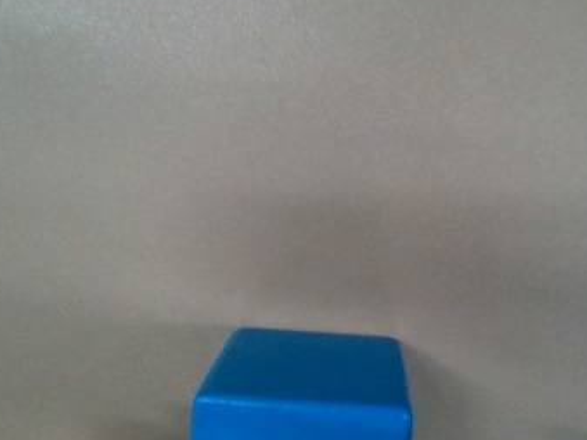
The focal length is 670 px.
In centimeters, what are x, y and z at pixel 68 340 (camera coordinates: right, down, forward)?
(-6.5, 3.5, 19.8)

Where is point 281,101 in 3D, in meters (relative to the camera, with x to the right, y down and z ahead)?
(-0.003, -0.032, 0.182)

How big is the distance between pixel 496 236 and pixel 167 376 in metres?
0.102

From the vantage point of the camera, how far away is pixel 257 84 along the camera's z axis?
0.182 metres

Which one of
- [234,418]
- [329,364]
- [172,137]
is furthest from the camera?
[172,137]

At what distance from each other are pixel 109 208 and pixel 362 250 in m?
0.071

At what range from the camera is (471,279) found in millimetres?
185

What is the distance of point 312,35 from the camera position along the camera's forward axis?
178 mm

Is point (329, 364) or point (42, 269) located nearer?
point (329, 364)

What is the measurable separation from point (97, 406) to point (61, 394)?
11 mm

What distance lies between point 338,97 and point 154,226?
6.2 cm

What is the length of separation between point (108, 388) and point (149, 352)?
17mm

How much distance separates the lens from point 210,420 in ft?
0.474

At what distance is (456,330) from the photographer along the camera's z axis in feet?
0.614

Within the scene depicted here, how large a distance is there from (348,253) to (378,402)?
52 mm

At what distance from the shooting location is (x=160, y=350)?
7.71 inches

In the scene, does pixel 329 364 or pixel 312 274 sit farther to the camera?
pixel 312 274

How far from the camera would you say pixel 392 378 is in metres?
0.159

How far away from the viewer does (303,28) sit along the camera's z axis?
7.02 inches

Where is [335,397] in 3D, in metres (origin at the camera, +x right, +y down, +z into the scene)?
(0.009, 0.039, 0.146)

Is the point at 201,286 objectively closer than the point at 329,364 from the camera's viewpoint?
No

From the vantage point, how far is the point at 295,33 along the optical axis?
0.179 meters

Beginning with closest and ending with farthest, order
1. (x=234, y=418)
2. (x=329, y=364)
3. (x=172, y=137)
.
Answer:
(x=234, y=418), (x=329, y=364), (x=172, y=137)
